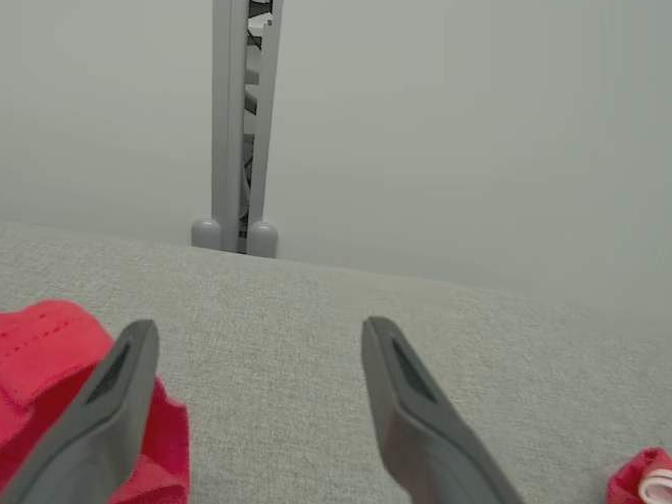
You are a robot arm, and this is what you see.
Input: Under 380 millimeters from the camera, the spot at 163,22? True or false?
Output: false
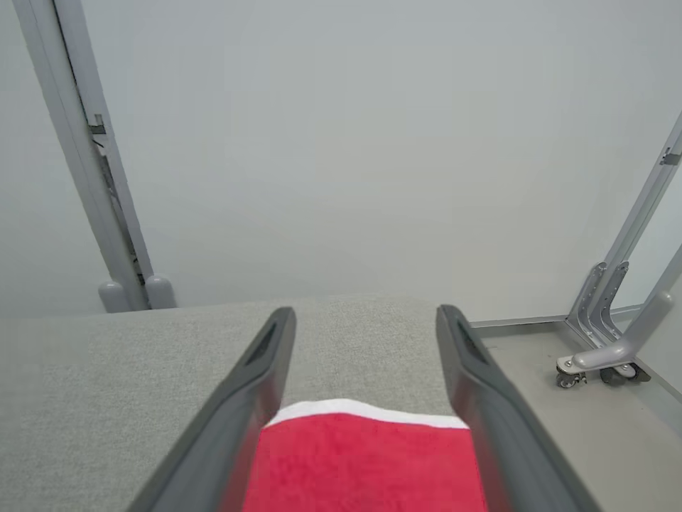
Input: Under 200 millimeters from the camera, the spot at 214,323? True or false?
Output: false
